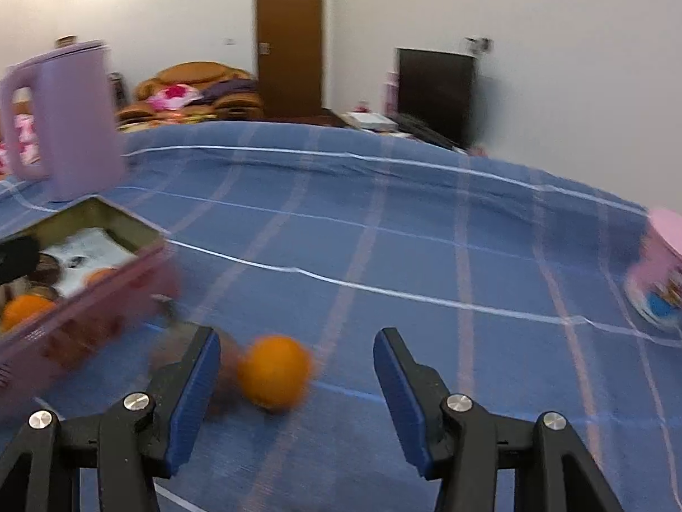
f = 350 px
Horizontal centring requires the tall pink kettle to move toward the right.
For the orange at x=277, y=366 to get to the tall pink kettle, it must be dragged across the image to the left.
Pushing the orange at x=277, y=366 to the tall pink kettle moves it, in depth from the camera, farther
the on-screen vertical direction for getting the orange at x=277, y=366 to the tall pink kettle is up
